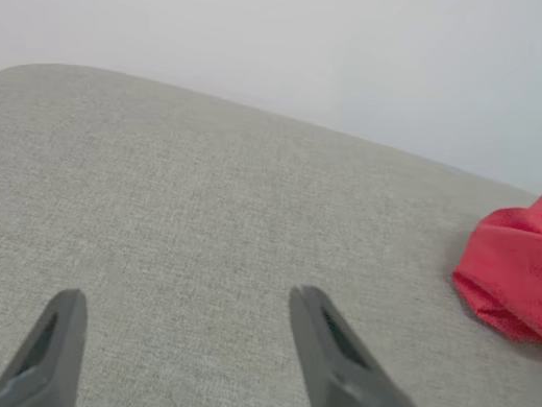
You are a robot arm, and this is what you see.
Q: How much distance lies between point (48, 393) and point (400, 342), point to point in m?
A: The direct distance between point (48, 393) and point (400, 342) works out to 0.211 m.
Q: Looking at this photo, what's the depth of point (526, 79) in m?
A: The z-distance from the camera to point (526, 79) is 0.561 m.
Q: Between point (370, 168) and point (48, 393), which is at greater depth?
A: Checking point (370, 168) against point (48, 393), the farther from the camera turns out to be point (370, 168).
